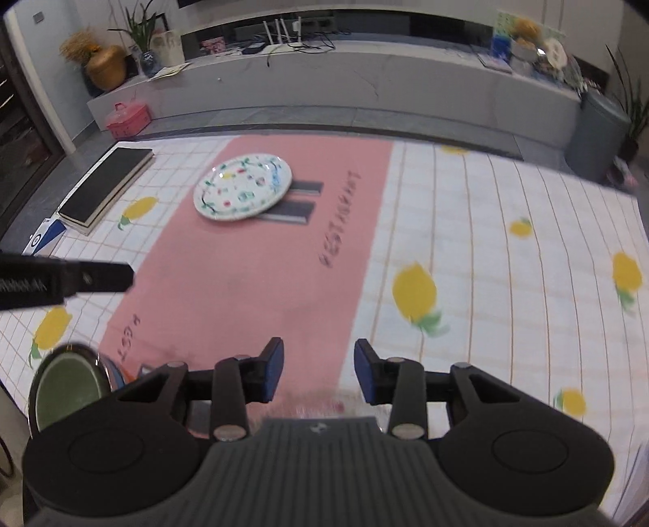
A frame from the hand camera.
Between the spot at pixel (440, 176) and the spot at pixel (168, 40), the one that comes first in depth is the spot at pixel (440, 176).
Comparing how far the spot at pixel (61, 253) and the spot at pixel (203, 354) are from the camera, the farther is the spot at pixel (61, 253).
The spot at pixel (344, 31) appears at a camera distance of 118 centimetres.
